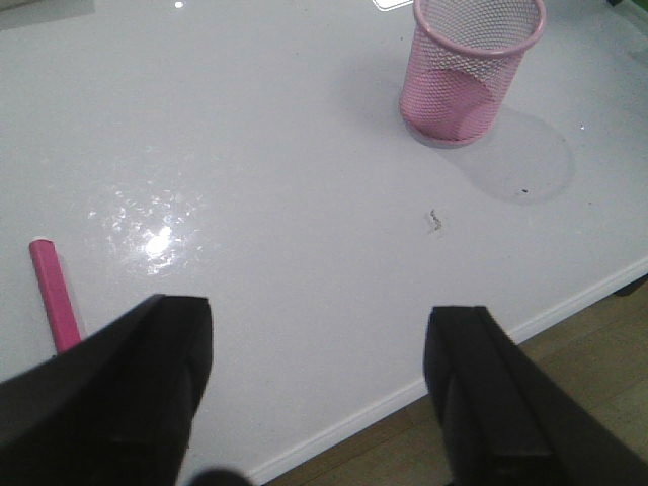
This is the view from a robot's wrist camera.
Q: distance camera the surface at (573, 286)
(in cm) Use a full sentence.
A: The range from the camera to the surface at (573, 286) is 34.7cm.
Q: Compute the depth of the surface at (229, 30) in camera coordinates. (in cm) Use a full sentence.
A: Seen from the camera, the surface at (229, 30) lies at a depth of 46.7cm.
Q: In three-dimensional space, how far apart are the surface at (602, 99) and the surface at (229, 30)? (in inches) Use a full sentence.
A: The Euclidean distance from the surface at (602, 99) to the surface at (229, 30) measures 13.3in.
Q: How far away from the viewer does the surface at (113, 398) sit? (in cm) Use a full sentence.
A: The surface at (113, 398) sits 8.0cm from the camera.
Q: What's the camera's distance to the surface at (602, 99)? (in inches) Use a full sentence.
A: From the lens, the surface at (602, 99) is about 16.9in away.
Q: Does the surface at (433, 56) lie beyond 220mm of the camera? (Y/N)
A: Y.
